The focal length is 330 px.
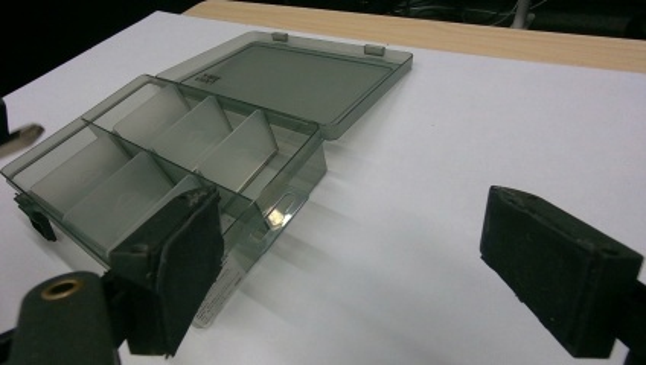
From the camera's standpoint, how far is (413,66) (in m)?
0.30

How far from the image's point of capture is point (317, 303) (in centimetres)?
17.4

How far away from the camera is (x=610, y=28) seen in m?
1.29

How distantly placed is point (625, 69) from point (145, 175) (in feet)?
1.27

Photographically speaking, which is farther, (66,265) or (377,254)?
(66,265)

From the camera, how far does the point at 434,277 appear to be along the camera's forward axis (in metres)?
0.17

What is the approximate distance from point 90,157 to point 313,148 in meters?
0.16

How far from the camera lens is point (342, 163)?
9.28 inches

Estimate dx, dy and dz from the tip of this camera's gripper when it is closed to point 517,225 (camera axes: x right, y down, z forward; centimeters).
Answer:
(3.9, 0.2, -3.2)

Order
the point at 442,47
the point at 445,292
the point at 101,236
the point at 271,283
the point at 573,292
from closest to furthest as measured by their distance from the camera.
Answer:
1. the point at 573,292
2. the point at 445,292
3. the point at 271,283
4. the point at 101,236
5. the point at 442,47

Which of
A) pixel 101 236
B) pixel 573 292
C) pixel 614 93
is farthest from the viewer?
pixel 614 93

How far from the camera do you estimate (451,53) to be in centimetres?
29.7

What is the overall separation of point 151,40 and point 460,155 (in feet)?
1.41

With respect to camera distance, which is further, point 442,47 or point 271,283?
point 442,47

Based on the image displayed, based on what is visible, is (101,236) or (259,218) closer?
(259,218)

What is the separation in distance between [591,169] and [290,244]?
18.7 cm

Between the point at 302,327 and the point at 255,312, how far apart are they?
0.091ft

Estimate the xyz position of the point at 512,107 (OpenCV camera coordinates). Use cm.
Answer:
(14.0, -5.6, 24.1)

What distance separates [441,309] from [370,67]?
0.22m

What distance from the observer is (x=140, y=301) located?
61mm

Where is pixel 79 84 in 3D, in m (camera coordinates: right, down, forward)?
(-0.291, -0.119, 0.394)

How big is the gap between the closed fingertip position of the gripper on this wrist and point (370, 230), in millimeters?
89

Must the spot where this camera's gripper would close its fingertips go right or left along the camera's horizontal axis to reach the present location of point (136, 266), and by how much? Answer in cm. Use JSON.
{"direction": "left", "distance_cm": 4.2}

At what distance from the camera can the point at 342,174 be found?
0.753ft

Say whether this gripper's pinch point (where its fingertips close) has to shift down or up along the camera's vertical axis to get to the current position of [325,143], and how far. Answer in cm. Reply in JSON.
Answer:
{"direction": "up", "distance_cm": 3.8}

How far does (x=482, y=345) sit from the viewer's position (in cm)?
14.9

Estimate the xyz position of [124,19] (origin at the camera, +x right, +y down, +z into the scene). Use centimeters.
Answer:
(-47.8, -39.8, 79.5)
